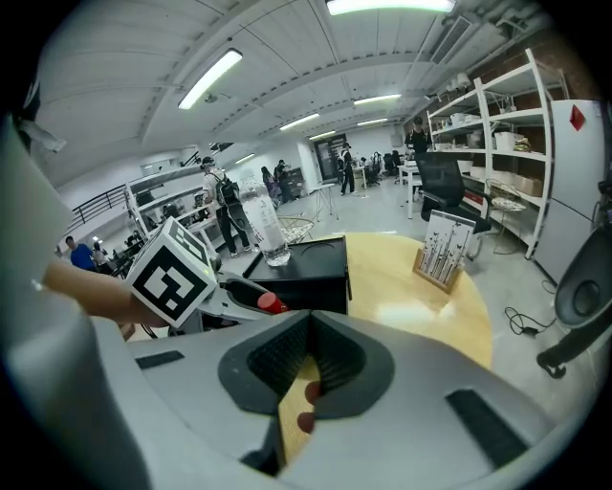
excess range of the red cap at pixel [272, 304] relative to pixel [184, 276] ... 4.1 inches
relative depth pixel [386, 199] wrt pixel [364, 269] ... 111.5 inches
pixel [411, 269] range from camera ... 12.2 inches
